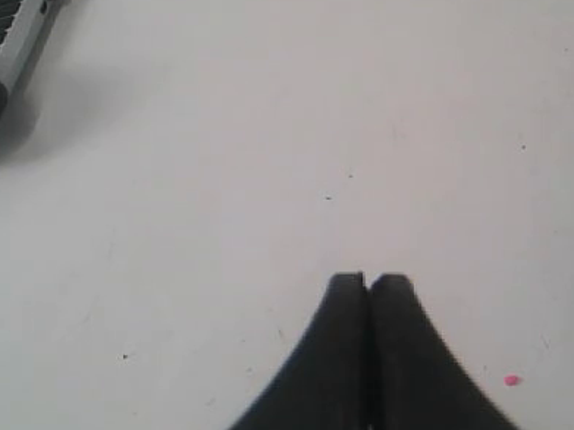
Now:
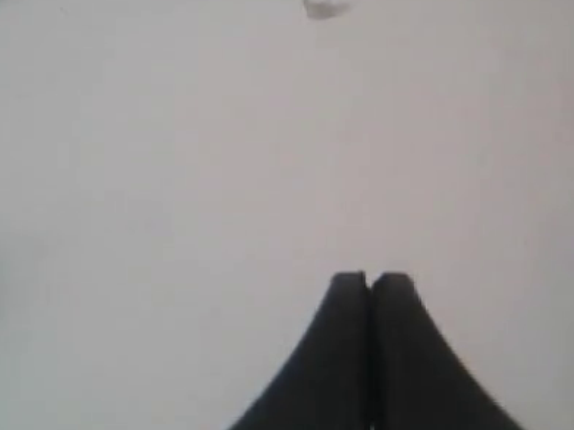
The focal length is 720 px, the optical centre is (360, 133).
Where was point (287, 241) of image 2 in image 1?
[336, 45]
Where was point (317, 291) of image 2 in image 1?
[355, 67]
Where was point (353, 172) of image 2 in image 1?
[387, 6]
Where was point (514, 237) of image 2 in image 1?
[502, 25]
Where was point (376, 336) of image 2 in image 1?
on the gripper
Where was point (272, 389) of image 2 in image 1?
on the gripper
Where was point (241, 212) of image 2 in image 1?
[304, 33]
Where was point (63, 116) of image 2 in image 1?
out of view
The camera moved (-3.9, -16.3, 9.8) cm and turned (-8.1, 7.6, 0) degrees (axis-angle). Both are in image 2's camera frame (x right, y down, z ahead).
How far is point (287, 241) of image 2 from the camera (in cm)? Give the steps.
Match in image 1: (336, 45)
Lens distortion: small
Without the rotation = (336, 45) rotated by (8.1, -7.6, 0) degrees = (237, -63)
Parallax in y = -63 - 241 = -304 px
Pixels from centre = -63 - 133 = -196 px
Depth = (focal length * move down - pixels from centre * move ahead) / parallax = (720 * (-16.3) - (-196) * 9.8) / (-304) = (-11736 - (-1920.8)) / (-304) = -9815.2 / (-304) = 32.3 cm
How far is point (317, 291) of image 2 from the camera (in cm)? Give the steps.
Match in image 1: (355, 67)
Lens distortion: small
Without the rotation = (355, 67) rotated by (8.1, -7.6, 0) degrees = (257, -39)
Parallax in y = -39 - 291 = -330 px
Pixels from centre = -39 - 133 = -172 px
Depth = (focal length * move down - pixels from centre * move ahead) / parallax = (720 * (-16.3) - (-172) * 9.8) / (-330) = (-11736 - (-1685.6)) / (-330) = -10050.4 / (-330) = 30.5 cm
